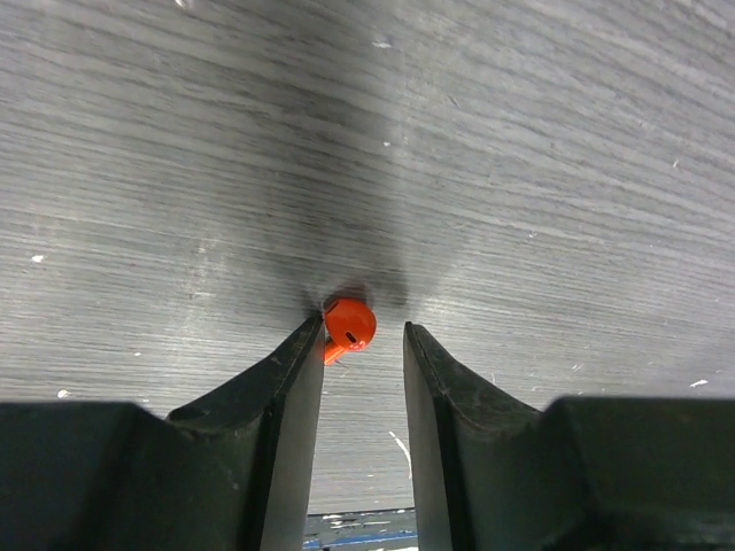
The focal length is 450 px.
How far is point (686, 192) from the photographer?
134 mm

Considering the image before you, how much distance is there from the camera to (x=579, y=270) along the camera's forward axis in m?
0.15

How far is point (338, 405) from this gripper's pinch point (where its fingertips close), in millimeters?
59

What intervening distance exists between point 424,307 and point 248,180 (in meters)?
0.07

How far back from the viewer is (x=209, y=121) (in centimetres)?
9.1

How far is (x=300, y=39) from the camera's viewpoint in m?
0.08

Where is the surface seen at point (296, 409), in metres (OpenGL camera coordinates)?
(-0.015, -0.029, -0.098)

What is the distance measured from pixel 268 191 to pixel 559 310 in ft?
0.39

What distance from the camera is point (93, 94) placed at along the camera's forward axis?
0.273ft

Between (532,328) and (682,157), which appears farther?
(532,328)

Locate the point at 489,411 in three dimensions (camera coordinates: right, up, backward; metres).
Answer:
(0.020, -0.022, -0.074)

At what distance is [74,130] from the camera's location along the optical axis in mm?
87

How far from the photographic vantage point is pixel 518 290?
0.16 meters

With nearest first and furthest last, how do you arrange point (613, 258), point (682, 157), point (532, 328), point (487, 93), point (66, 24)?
point (66, 24)
point (487, 93)
point (682, 157)
point (613, 258)
point (532, 328)

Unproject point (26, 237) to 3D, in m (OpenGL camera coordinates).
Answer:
(-0.079, 0.009, -0.103)

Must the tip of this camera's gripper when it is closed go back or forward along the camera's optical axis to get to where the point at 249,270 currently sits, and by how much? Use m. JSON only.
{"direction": "back", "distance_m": 0.025}

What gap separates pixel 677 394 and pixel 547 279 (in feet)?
0.58

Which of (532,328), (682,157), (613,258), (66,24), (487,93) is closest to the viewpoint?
(66,24)

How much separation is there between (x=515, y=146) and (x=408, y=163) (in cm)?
2.7

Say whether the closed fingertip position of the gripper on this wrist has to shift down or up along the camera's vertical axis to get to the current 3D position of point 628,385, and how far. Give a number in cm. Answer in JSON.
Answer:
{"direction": "down", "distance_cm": 4.1}

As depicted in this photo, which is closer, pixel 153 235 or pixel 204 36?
pixel 204 36

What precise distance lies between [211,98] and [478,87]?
0.06 metres

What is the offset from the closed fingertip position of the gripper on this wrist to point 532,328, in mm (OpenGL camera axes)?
(67, -3, -27)

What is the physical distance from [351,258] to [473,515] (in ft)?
0.26

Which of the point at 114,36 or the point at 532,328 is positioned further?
the point at 532,328

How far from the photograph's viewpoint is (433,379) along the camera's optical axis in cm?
9.4

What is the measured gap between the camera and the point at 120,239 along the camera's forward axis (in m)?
0.11
